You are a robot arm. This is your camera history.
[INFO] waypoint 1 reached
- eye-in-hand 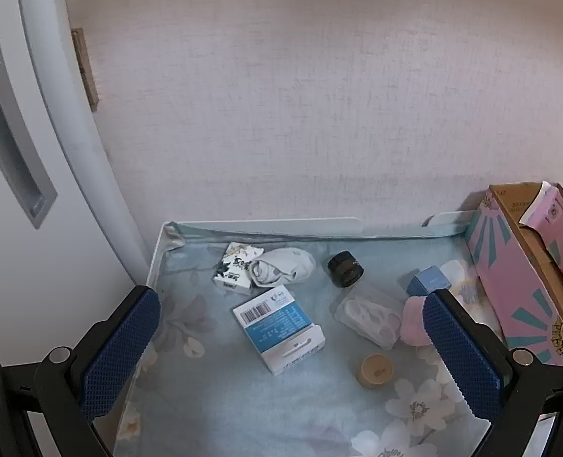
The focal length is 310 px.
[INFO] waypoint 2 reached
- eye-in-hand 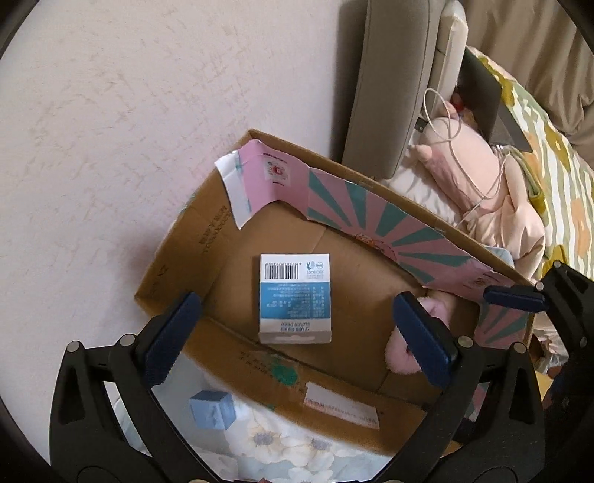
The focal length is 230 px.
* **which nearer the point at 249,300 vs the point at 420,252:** point at 420,252
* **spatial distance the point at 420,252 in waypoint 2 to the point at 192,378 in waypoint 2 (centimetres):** 30
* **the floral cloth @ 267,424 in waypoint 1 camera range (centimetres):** 32
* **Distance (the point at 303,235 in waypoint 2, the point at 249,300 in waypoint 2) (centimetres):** 10
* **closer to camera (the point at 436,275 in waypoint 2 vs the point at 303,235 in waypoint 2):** point at 436,275 in waypoint 2
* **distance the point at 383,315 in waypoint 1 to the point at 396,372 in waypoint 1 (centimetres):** 9
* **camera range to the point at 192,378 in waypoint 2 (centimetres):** 22
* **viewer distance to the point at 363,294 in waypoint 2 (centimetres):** 24
